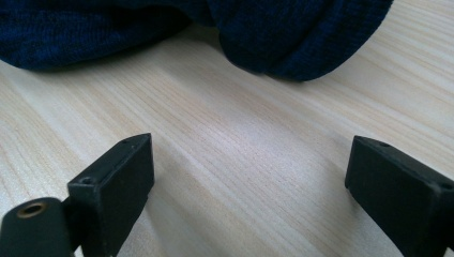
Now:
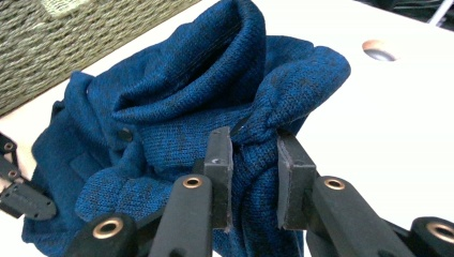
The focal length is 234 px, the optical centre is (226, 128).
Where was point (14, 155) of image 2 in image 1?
out of view
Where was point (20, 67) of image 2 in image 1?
out of view
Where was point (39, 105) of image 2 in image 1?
out of view
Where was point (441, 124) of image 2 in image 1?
out of view
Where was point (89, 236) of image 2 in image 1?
on the gripper
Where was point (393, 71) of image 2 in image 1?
out of view
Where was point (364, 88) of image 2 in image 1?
out of view
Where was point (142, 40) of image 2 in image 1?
out of view
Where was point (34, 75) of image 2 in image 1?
out of view
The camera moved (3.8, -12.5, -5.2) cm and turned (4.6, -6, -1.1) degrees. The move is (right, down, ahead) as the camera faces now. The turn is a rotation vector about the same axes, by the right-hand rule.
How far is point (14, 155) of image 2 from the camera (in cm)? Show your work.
Match in image 1: out of view, so can't triangulate
Depth: about 19.6 cm
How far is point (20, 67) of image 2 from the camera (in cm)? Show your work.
Match in image 1: out of view, so can't triangulate
Depth: about 27.8 cm
